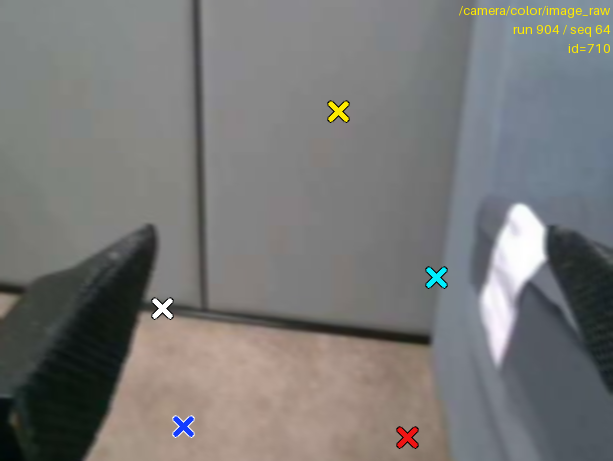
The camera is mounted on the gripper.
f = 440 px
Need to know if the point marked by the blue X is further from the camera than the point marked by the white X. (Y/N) N
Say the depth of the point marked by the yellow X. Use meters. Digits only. 0.641
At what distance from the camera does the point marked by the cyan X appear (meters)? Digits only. 0.705
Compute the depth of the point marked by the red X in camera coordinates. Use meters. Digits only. 0.624
